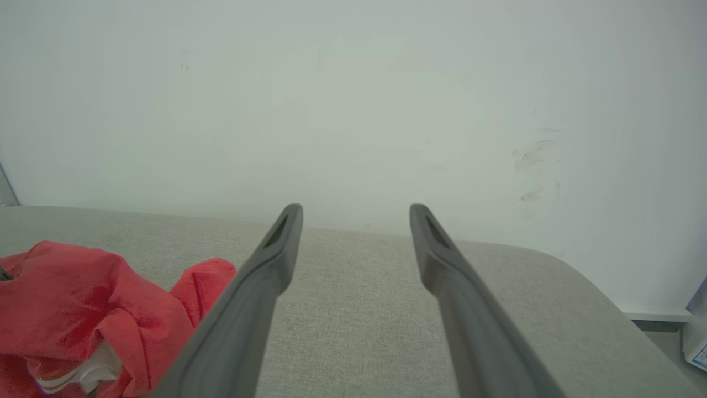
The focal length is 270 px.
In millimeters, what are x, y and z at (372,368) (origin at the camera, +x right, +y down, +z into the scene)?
(17, 148, 226)

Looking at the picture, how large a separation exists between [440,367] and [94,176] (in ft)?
2.954

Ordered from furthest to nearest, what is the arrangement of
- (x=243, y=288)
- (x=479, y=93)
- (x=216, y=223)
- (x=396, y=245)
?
(x=479, y=93) > (x=216, y=223) > (x=396, y=245) > (x=243, y=288)

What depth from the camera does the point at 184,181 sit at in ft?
2.142

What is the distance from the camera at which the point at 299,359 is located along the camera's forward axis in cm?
22.9

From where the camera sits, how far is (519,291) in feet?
1.088

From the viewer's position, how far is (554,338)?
0.269m

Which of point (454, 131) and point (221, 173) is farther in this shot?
point (221, 173)

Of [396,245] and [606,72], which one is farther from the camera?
[606,72]

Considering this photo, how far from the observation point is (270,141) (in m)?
0.594

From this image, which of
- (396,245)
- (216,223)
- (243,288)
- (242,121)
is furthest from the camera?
(242,121)

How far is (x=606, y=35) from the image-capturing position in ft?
1.509

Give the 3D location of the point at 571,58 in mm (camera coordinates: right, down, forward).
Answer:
(408, -255, 480)

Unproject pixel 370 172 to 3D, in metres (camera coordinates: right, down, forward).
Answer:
(0.040, -0.053, 0.597)

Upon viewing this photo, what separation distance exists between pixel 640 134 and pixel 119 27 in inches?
43.28

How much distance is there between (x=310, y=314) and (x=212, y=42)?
56.0 centimetres

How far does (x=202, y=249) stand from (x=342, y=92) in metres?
0.383

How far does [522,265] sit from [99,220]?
0.696 metres

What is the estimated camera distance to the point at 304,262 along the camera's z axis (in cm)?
35.5

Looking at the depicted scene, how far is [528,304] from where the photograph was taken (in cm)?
31.1

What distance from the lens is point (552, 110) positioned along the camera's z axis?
0.514 meters

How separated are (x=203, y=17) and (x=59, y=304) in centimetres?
56.4

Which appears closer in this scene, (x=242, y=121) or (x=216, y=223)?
(x=216, y=223)
